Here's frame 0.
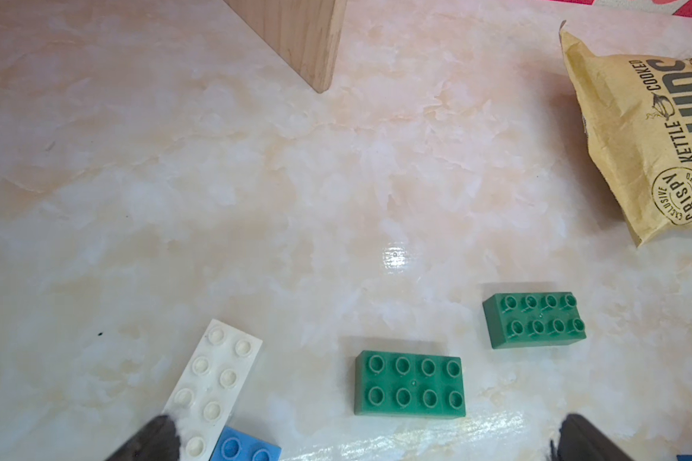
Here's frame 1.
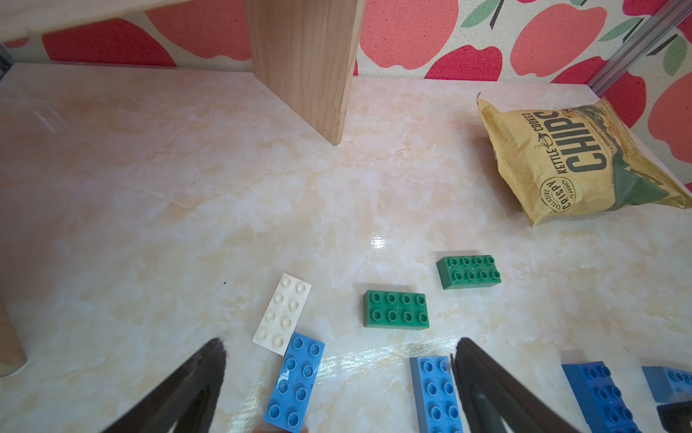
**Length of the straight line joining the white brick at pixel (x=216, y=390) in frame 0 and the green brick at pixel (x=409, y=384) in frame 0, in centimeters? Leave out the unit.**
10.7

